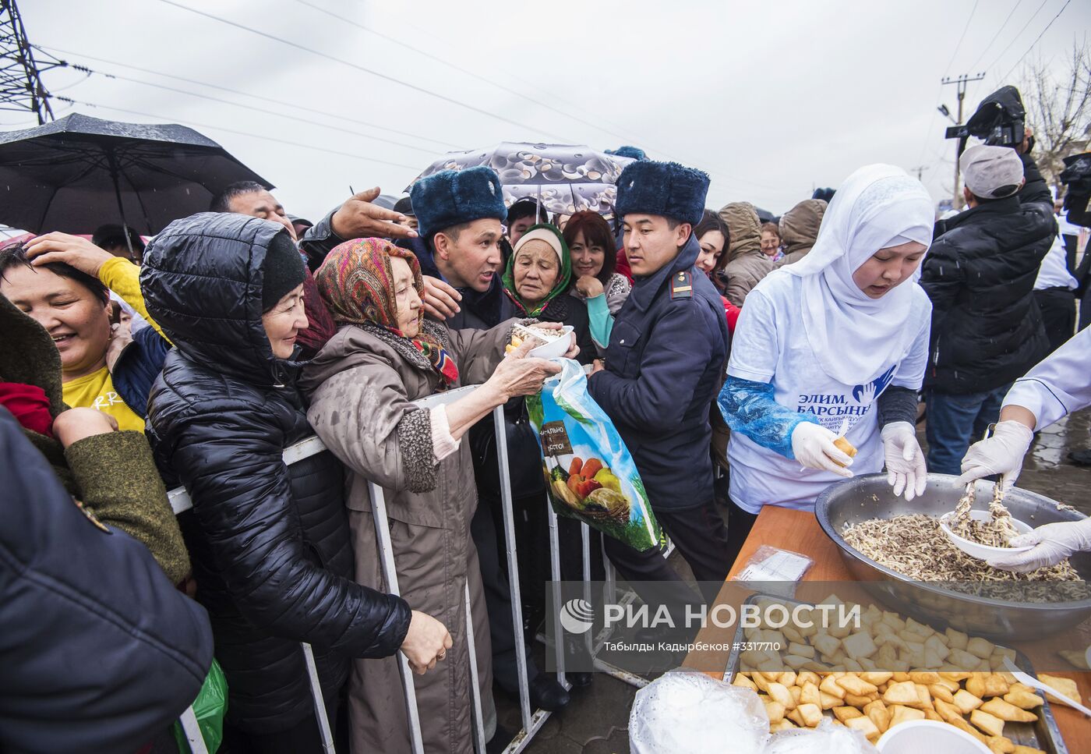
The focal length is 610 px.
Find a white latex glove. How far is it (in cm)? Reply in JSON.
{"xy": [903, 459], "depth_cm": 128.7}
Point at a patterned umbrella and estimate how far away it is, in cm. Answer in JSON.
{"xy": [545, 172], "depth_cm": 264.4}
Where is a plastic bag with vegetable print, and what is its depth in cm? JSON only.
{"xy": [588, 461], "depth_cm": 125.5}
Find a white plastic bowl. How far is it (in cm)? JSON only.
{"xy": [976, 546], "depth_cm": 101.4}
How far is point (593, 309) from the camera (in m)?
2.002
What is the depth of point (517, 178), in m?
2.607
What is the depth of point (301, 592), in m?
0.948
